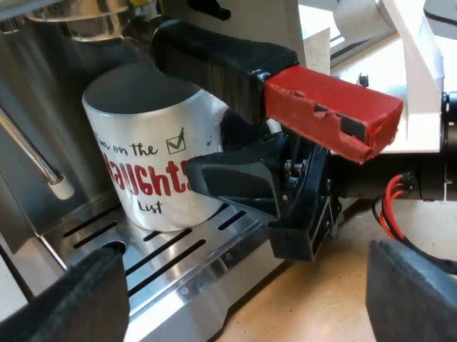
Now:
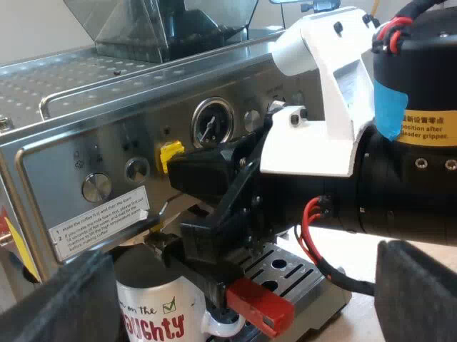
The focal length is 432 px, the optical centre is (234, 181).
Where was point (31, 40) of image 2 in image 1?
out of view
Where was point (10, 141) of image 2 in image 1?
out of view
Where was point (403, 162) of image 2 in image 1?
out of view
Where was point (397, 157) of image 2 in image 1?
out of view
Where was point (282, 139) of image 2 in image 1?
out of view
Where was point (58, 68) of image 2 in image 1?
out of view
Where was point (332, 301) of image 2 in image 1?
hidden
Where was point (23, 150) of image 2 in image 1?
out of view
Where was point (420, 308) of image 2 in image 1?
on the gripper
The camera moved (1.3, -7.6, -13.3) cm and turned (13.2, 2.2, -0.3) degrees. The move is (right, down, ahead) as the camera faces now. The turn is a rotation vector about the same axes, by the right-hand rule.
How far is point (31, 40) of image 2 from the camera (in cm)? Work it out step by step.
In image 1: out of view, so can't triangulate
Depth ≈ 93.7 cm
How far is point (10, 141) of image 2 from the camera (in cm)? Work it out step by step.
In image 1: out of view, so can't triangulate
Depth ≈ 24.1 cm
